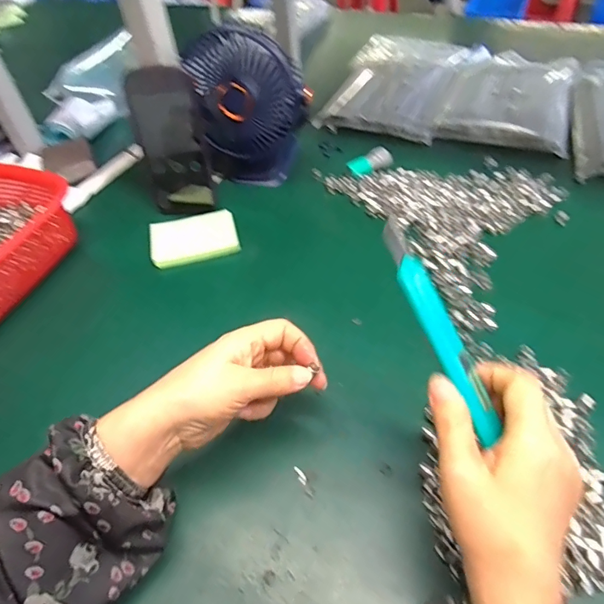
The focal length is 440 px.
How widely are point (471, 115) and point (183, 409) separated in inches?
24.77

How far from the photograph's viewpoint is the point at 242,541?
307 millimetres

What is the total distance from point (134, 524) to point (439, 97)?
72.4 centimetres

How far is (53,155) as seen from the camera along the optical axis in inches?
26.33

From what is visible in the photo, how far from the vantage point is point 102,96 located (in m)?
0.787

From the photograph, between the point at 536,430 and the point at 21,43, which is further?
the point at 21,43

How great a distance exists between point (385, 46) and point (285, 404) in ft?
2.435

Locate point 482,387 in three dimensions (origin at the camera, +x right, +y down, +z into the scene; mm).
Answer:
(104, 49, 252)

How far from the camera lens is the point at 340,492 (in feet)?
1.061

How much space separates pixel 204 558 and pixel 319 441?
0.116 metres

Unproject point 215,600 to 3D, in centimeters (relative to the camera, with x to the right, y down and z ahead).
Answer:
(-5.7, 19.5, 28.5)

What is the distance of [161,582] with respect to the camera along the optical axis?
0.293 meters

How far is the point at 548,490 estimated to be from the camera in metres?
0.208

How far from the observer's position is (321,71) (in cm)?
115.7

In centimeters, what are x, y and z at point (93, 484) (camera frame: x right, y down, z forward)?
(-11.9, 10.4, 24.9)

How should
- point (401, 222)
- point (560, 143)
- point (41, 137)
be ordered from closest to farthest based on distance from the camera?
point (401, 222) → point (560, 143) → point (41, 137)

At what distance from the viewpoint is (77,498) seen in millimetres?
243

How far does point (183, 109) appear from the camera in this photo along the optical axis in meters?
0.514

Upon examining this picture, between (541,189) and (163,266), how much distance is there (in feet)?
1.563

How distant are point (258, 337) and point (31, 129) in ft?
2.040

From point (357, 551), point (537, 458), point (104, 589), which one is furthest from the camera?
point (357, 551)

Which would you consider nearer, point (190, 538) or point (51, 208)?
point (190, 538)

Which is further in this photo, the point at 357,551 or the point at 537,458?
the point at 357,551
